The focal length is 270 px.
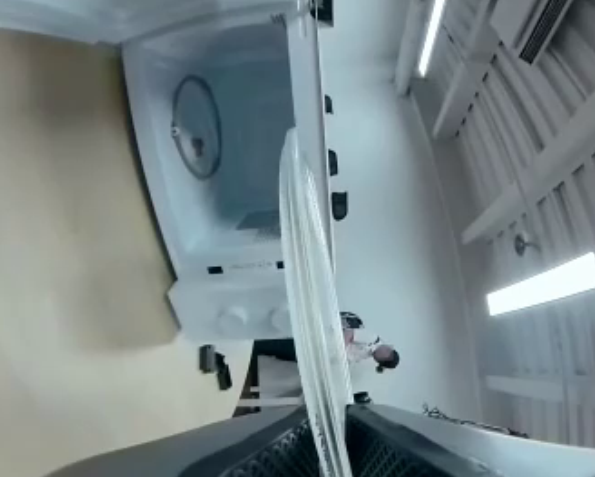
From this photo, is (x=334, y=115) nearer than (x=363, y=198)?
No

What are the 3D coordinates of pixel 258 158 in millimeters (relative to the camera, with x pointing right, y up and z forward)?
(-84, 170, 582)

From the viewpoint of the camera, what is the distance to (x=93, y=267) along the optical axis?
0.882 feet

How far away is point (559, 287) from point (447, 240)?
186.8 centimetres

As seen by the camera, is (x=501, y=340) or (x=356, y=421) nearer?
(x=356, y=421)

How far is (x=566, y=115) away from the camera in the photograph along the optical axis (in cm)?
153.7

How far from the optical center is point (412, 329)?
2.697m

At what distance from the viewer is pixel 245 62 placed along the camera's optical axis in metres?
0.494

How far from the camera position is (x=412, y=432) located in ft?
0.233

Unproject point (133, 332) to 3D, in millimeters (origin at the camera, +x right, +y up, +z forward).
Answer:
(-212, -115, 316)

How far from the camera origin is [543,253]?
1.939 meters

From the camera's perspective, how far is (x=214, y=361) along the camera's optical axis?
498 millimetres

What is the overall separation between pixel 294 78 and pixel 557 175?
245.2 centimetres

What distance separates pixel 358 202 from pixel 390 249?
2.335 feet

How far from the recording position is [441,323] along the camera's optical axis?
2.674m

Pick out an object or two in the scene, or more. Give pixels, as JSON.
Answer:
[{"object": "plate", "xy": [312, 283]}]

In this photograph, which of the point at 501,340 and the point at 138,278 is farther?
the point at 501,340

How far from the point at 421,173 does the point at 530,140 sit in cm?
148.2
